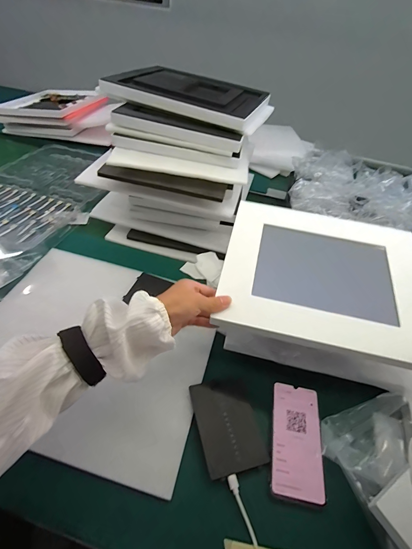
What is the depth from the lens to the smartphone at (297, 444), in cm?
39.8
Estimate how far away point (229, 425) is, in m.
0.395
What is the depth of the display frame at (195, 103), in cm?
62.3
